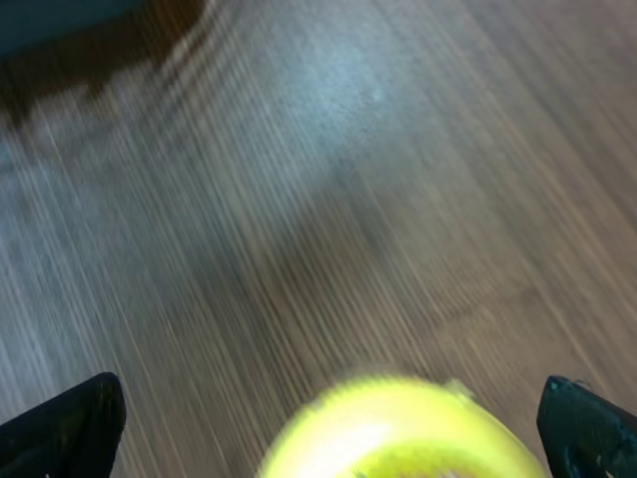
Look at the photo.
camera-to-spot at [65, 181] distance (millimeters) = 190
the spot at [275, 376]/the spot at [82, 97] closer to camera = spot at [275, 376]
foreground pick, the spot at [348, 113] vs the spot at [142, 442] = spot at [142, 442]
range to the spot at [235, 166] (millimeters) = 187
the spot at [393, 148] depth (millimeters) = 185
